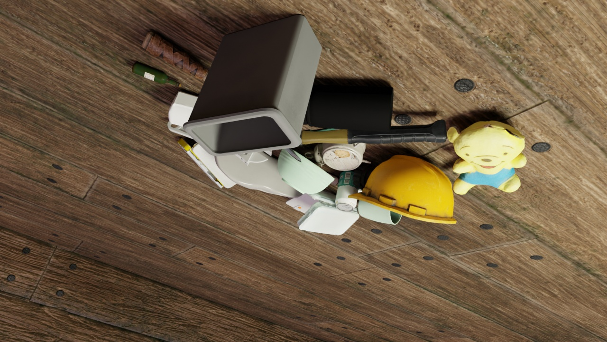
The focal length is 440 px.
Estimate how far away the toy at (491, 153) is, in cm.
90.9
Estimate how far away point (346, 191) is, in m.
1.106
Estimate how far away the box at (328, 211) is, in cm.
119.2
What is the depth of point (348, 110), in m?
0.825
